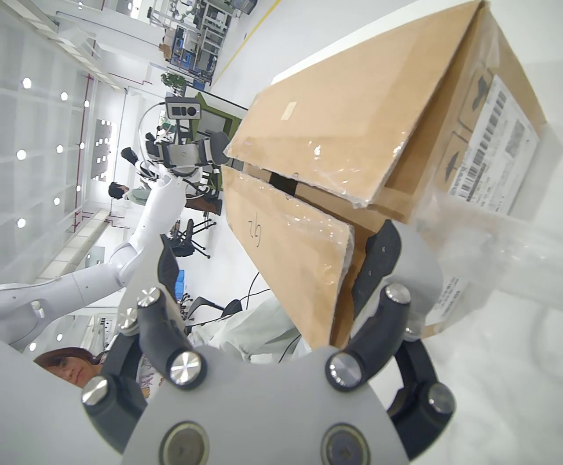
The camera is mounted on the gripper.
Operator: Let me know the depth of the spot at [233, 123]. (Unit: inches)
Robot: 67.2 inches
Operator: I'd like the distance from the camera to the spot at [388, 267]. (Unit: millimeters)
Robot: 81 millimeters
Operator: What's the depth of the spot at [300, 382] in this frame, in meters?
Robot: 0.054 meters
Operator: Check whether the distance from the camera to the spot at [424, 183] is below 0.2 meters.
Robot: yep
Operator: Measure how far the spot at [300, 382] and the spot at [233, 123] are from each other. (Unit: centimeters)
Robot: 189.5 centimeters
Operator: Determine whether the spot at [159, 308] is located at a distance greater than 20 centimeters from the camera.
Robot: nope
